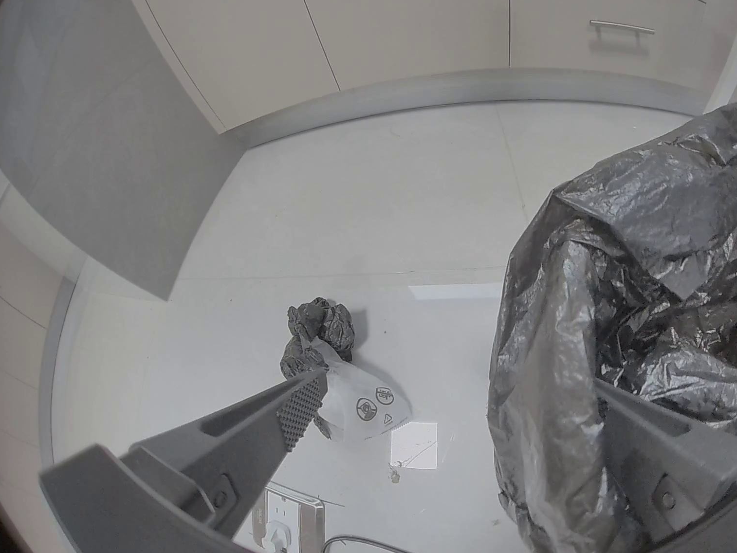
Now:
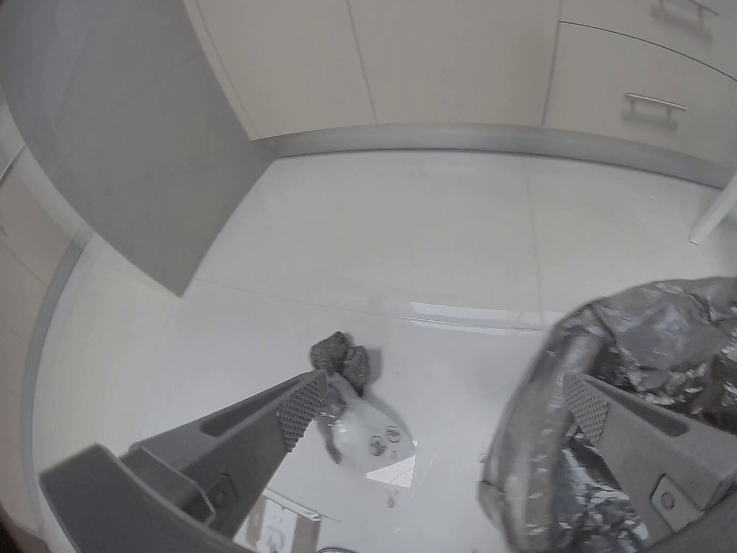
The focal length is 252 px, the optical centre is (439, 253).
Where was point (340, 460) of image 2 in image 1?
[329, 432]
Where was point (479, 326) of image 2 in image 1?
[467, 270]
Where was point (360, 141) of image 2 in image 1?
[327, 115]
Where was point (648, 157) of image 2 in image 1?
[625, 90]
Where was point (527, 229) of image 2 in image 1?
[507, 169]
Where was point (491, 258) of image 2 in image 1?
[473, 201]
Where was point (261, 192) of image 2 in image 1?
[236, 183]
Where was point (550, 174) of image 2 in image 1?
[525, 117]
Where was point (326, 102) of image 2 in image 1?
[286, 79]
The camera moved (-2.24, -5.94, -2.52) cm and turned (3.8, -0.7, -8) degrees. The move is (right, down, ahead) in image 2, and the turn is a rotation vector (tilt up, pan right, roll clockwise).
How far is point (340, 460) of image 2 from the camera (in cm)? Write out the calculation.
In image 1: (329, 432)
Lens distortion: too large to triangulate
Depth: about 23.3 cm
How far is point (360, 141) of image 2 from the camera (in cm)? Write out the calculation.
In image 1: (327, 115)
Lens distortion: too large to triangulate
Depth: about 64.8 cm
